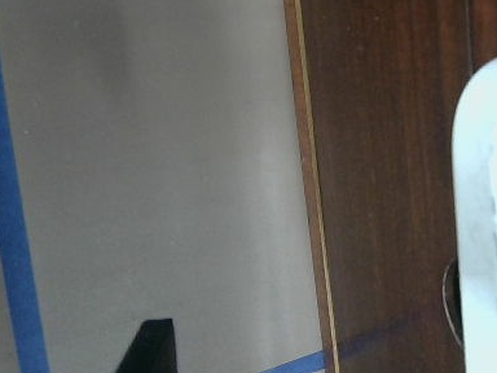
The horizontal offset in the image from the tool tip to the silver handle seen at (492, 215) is 0.025 m to the right.
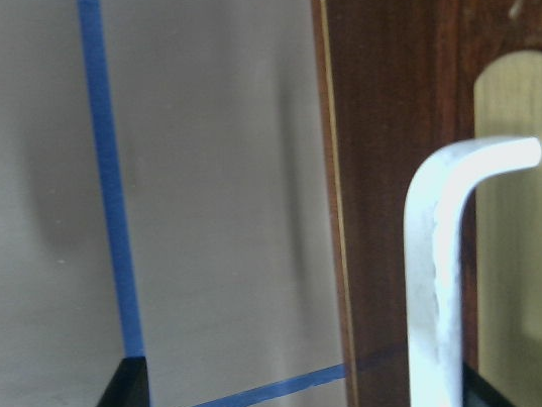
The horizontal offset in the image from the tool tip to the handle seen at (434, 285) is 0.036 m to the right.
